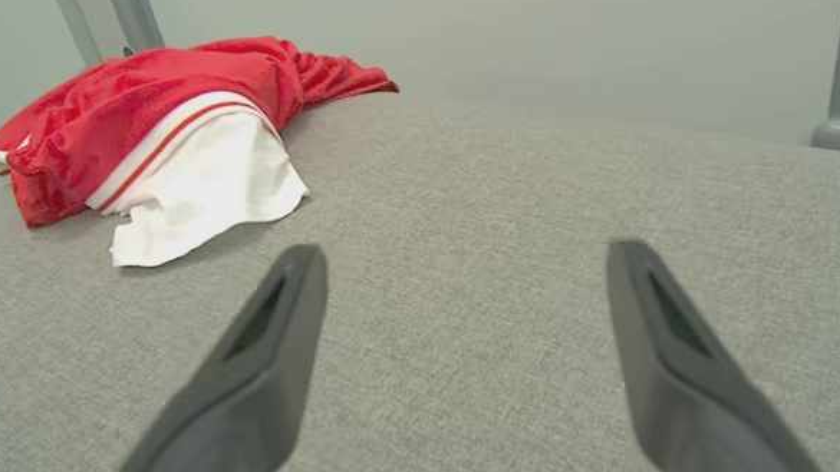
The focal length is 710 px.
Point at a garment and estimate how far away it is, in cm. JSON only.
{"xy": [155, 131], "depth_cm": 40.2}
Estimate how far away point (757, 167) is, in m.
0.366
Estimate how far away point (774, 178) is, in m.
0.351
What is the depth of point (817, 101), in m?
0.645
